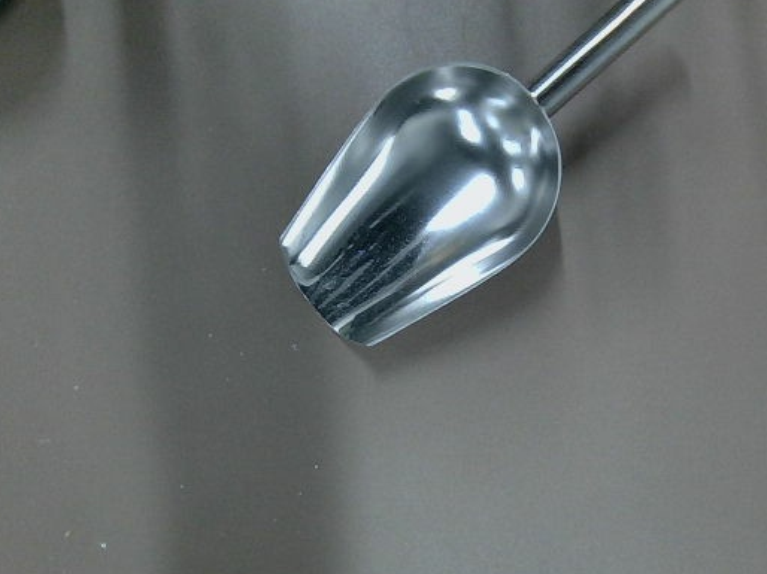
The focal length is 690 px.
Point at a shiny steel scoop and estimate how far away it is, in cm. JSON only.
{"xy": [424, 203], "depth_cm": 32.6}
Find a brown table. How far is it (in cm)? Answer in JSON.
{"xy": [661, 488], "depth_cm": 35.3}
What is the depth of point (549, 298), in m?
0.35
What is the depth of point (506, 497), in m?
0.35
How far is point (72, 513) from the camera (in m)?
0.35
